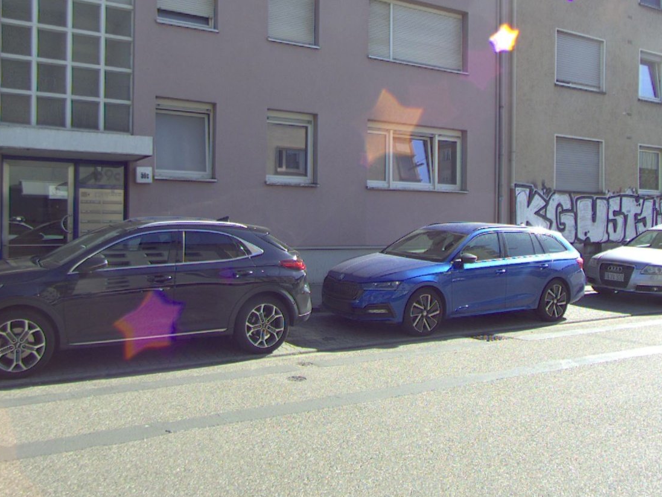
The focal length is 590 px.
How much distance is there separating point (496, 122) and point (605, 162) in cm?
466

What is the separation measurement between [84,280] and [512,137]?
1231 cm

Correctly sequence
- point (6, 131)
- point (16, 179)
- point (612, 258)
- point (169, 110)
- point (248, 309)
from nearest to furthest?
point (248, 309), point (6, 131), point (169, 110), point (612, 258), point (16, 179)

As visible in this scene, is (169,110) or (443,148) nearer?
(169,110)

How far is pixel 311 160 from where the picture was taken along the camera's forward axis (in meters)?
12.4

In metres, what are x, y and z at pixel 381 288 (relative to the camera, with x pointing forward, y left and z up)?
(8.11, -0.67, -0.51)

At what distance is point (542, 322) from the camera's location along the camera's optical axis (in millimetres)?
9345

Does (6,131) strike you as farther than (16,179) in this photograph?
No

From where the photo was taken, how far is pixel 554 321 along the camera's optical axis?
30.8ft

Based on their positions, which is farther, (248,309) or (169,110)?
(169,110)

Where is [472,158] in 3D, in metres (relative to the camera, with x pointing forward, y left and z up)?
(14.61, -3.43, 2.12)

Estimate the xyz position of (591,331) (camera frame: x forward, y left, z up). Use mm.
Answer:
(8493, -3580, -1091)

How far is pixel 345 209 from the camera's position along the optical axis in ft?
41.9

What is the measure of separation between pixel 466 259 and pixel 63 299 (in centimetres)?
548

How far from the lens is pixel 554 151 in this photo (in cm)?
1644

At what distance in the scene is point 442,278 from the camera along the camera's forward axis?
8481 millimetres

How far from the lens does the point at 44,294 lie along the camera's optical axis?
5.81 m

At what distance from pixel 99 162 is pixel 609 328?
9.44 meters

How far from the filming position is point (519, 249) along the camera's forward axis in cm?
939

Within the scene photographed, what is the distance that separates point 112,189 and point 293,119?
13.0 ft

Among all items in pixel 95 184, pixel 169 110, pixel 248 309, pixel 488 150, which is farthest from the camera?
pixel 488 150

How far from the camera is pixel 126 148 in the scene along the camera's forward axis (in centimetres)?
925

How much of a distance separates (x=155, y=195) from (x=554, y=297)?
7023mm
